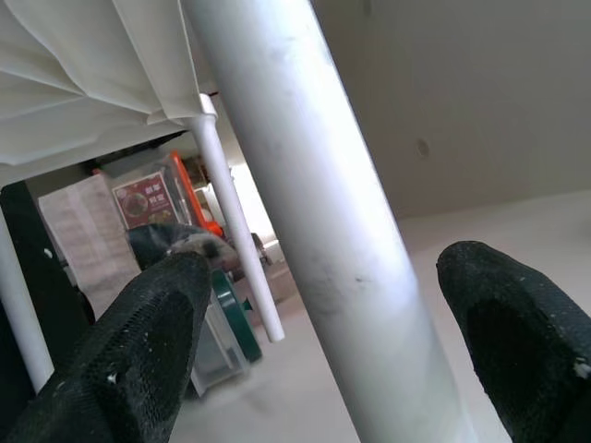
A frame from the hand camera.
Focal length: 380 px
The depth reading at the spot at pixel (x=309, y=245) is 9 cm.
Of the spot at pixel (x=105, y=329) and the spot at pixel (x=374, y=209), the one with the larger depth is the spot at pixel (x=374, y=209).
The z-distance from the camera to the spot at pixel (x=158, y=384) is 7 cm.
